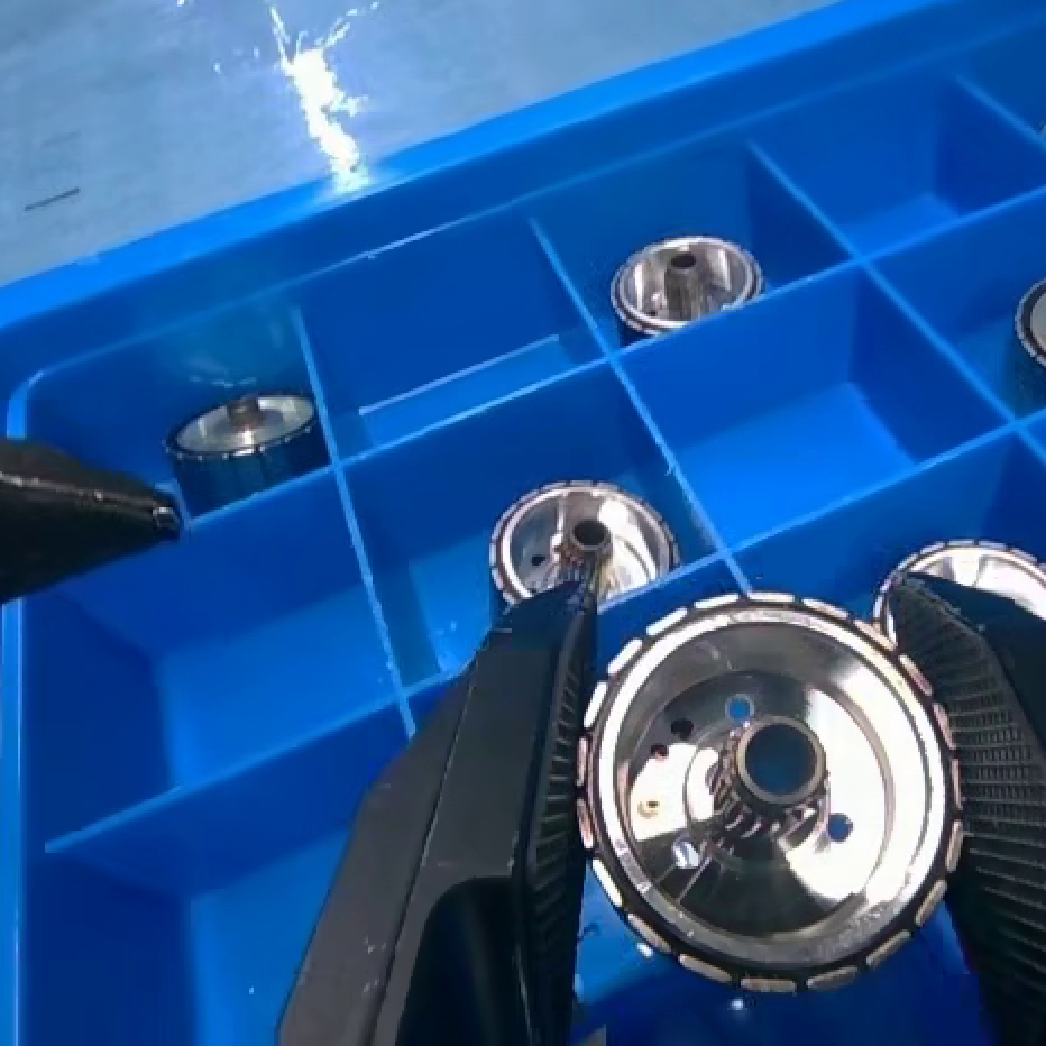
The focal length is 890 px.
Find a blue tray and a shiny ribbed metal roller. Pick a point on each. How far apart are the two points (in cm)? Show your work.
Blue tray: pixel (169, 730), depth ≈ 16.6 cm
Shiny ribbed metal roller: pixel (773, 831), depth ≈ 8.3 cm
Offset across the image ≈ 10.3 cm
Depth offset = 16.6 - 8.3 = 8.3 cm
Straight-line distance = √(offset across the image² + depth offset²) = √(10.3² + 8.3²) = 13.2 cm
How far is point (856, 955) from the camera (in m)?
0.078
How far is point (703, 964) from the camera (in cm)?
7.9
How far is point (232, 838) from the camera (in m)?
0.138
